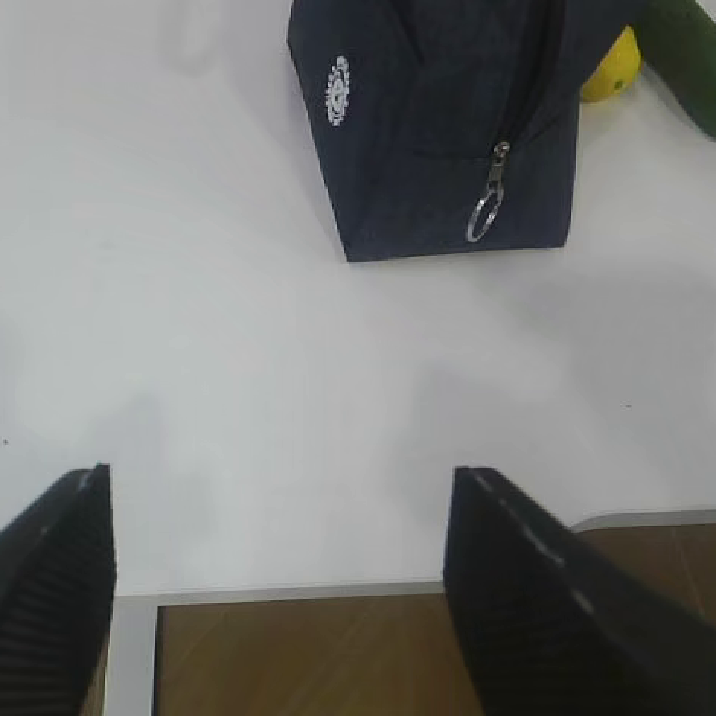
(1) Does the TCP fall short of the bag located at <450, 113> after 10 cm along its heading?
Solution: yes
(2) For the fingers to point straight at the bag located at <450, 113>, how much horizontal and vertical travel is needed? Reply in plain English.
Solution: Depth aside, aligning with the bag located at <450, 113> needs a move of 7.9 cm right and 4.0 cm up.
